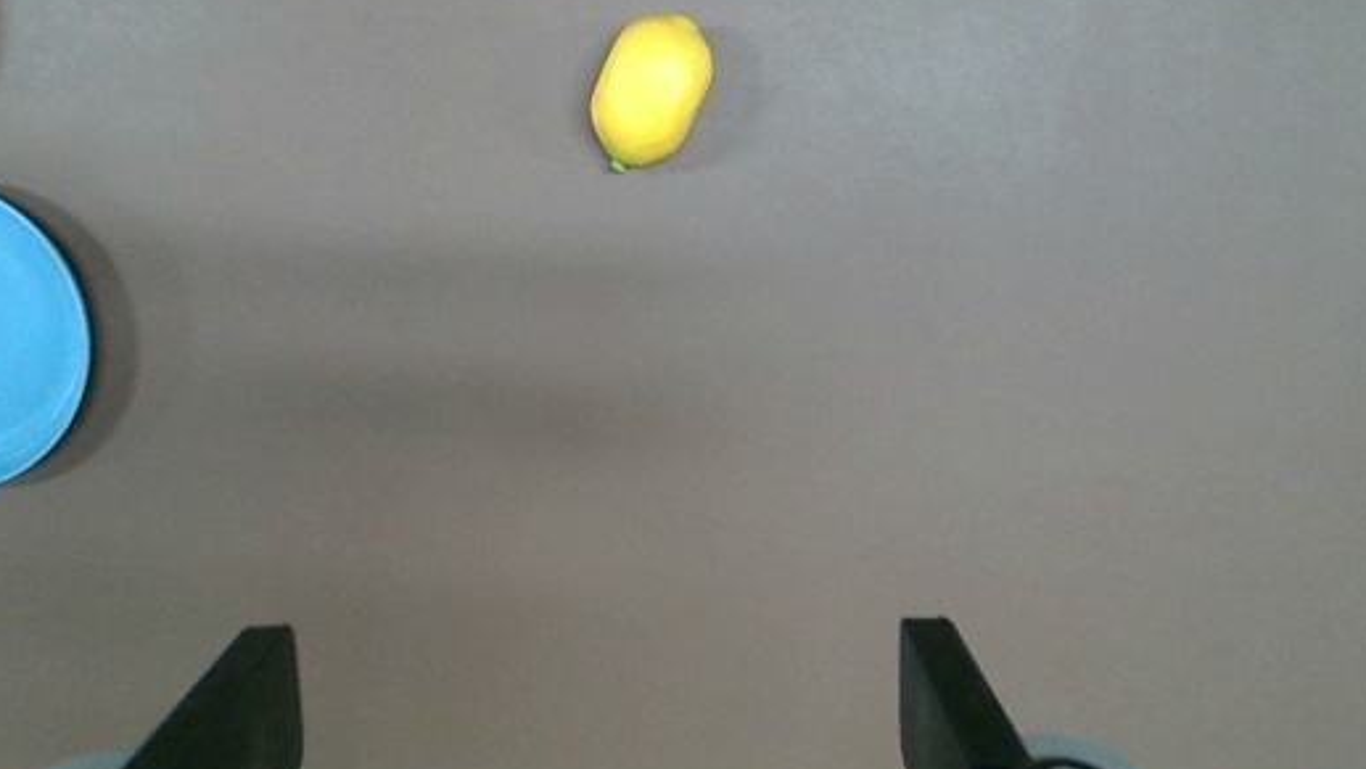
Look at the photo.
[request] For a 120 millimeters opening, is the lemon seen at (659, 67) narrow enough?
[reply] Yes
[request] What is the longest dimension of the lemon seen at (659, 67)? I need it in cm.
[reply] Approx. 9.0 centimeters
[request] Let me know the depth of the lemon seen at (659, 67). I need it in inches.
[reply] Approx. 21.0 inches
